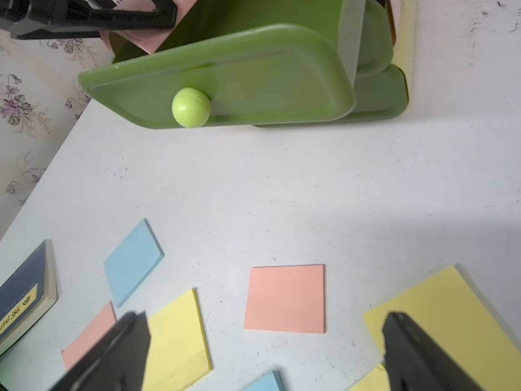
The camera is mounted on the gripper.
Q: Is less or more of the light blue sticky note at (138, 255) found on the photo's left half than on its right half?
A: More.
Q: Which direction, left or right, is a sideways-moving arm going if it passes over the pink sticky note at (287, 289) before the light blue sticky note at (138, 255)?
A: Left.
